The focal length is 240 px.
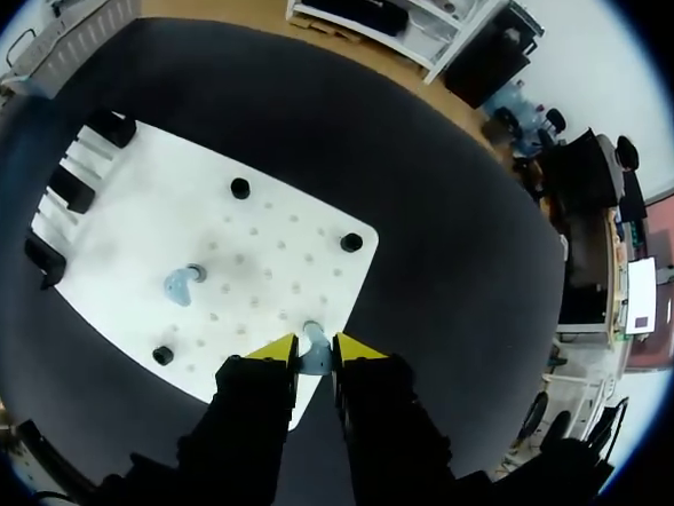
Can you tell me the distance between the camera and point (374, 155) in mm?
190

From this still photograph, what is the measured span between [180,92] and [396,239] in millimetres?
234

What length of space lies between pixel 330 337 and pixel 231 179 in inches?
4.97

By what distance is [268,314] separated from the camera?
145 millimetres

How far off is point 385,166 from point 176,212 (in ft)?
0.538

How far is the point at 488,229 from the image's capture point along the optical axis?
22.0cm

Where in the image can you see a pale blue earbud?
(316,353)

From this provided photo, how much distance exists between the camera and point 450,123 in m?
0.233

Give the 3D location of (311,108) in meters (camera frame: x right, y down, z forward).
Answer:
(-0.020, -0.124, 0.181)

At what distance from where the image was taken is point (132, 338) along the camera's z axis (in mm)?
113

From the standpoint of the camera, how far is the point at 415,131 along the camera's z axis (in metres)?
0.211

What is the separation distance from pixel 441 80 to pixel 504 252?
72.94 inches

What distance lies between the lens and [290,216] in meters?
0.158

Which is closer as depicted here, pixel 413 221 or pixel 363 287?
pixel 363 287

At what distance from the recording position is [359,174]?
0.183m

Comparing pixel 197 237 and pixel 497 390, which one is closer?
pixel 197 237

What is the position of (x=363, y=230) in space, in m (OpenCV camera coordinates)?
(0.019, -0.016, 0.172)

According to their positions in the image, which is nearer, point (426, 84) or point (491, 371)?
point (491, 371)
